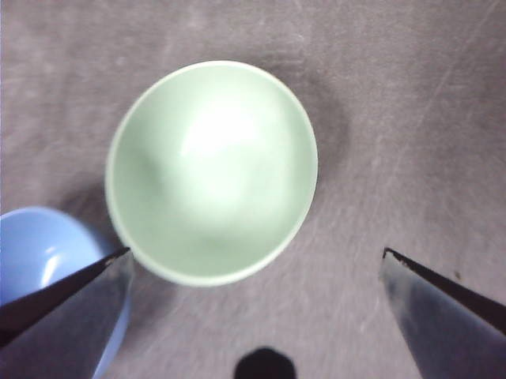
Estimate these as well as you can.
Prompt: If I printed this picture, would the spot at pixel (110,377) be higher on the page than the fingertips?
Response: no

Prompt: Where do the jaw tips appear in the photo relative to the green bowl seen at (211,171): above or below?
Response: below

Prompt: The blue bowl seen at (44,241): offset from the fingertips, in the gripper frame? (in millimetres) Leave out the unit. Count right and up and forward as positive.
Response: (-169, -69, 133)

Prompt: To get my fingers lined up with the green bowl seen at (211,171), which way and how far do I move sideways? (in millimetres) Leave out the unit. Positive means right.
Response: -36

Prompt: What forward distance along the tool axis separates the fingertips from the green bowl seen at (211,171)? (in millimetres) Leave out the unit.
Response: 142

